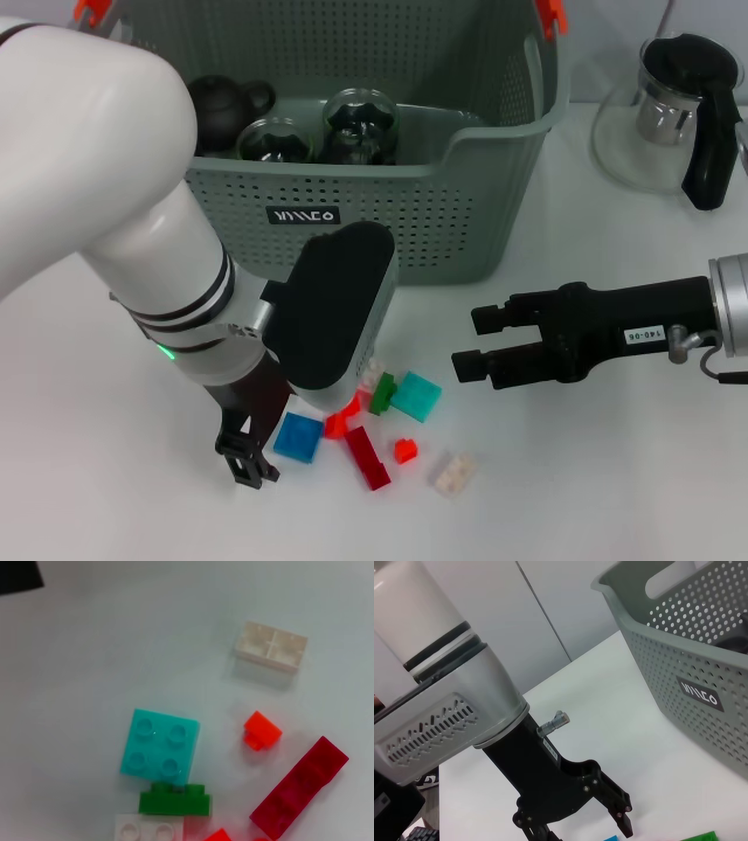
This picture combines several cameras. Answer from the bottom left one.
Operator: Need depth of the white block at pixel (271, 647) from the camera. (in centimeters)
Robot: ~20.4 cm
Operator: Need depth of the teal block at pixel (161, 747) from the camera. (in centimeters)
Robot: ~20.3 cm
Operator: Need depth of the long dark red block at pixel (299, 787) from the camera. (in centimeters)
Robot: ~19.5 cm
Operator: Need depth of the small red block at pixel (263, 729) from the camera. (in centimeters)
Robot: ~19.5 cm
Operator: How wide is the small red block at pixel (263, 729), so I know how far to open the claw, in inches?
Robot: ~0.6 in
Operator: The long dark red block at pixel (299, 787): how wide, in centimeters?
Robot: ~1.5 cm
